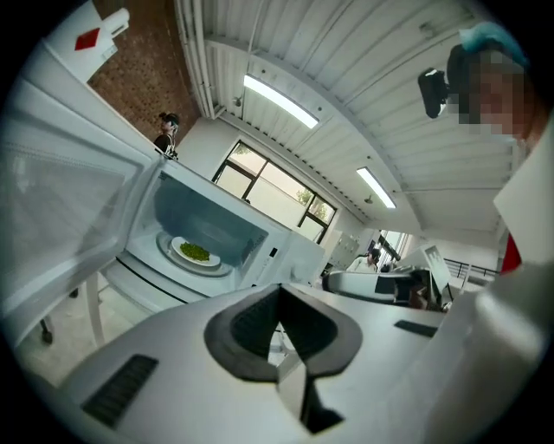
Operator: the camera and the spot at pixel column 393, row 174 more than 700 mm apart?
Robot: Yes
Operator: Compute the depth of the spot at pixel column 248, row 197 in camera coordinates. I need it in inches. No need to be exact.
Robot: The spot at pixel column 248, row 197 has a depth from the camera of 118 in.
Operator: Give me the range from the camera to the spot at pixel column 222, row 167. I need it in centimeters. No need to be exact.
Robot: The camera is separated from the spot at pixel column 222, row 167 by 279 cm.
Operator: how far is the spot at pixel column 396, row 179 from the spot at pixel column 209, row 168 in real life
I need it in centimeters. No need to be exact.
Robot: Straight-line distance, the spot at pixel column 209, row 168 to the spot at pixel column 396, row 179: 351 cm.
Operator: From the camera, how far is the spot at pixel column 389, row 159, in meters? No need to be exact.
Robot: The distance from the camera to the spot at pixel column 389, row 159 is 1.47 m.
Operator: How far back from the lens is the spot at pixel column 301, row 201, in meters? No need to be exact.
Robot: From where the picture was taken, the spot at pixel column 301, row 201 is about 3.35 m away.
